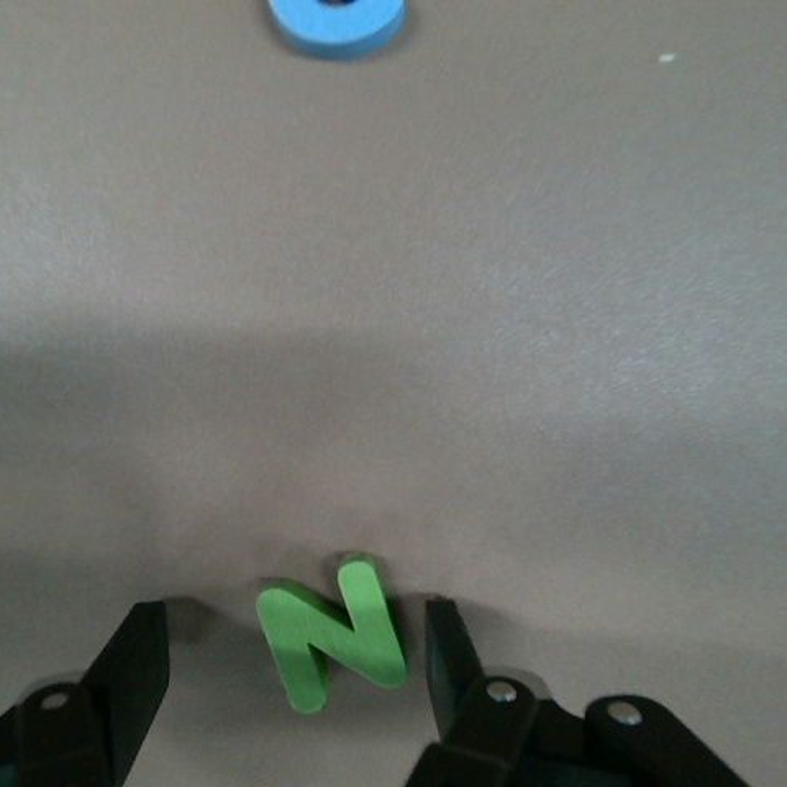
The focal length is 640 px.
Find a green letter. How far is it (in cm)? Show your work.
Position in the image: (302, 623)
Edges: (272, 653), (389, 615)
Apparent size = √((389 − 272)² + (653 − 615)²) = 123 px
Physical size ≈ 2.9 cm
Distance = focal length × physical size / apparent size = 640 × 2.9 / 123 = 15.1 cm
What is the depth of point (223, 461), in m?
0.155
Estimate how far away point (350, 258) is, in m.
0.150
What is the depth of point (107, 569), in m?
0.158
